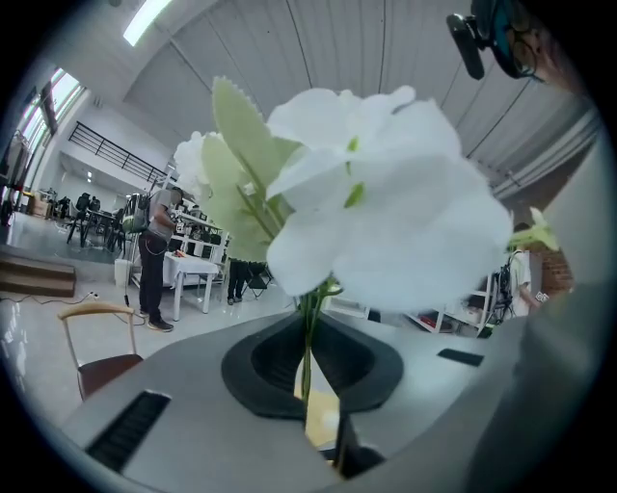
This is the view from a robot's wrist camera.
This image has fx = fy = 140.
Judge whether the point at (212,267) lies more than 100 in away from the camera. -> No.
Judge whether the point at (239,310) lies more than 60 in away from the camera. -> Yes.
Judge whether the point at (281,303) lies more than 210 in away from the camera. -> No.
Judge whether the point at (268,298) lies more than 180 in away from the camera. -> No.
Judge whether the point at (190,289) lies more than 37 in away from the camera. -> Yes.
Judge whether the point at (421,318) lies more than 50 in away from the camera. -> Yes.
